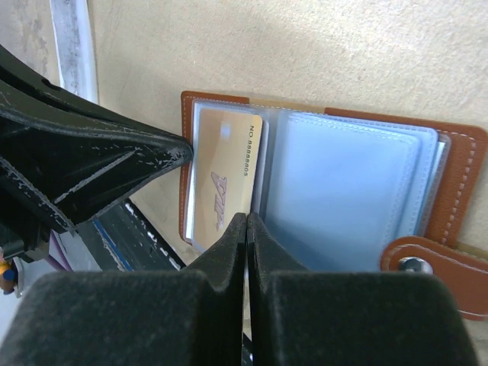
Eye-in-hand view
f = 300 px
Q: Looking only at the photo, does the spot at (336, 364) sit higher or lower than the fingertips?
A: lower
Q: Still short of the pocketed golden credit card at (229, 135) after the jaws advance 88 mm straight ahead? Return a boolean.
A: false
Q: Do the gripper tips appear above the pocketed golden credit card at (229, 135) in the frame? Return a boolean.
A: false
